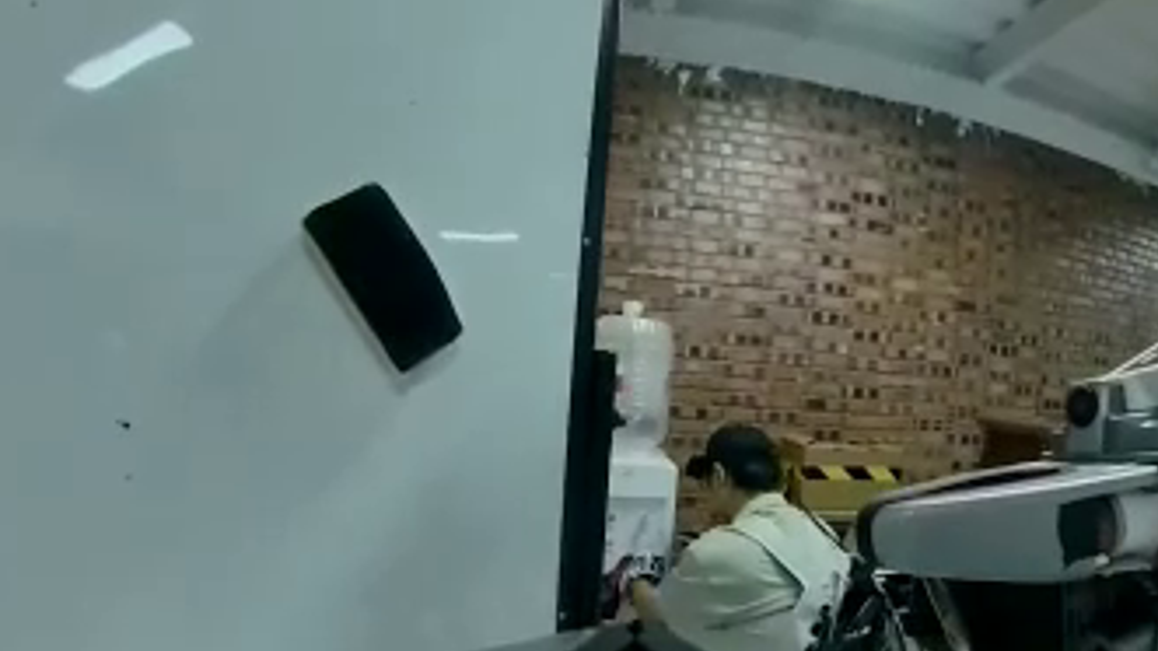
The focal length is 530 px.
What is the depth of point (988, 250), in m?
2.492
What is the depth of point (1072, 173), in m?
2.571
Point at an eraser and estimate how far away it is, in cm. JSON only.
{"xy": [383, 278], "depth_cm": 30.2}
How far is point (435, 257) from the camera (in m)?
0.354
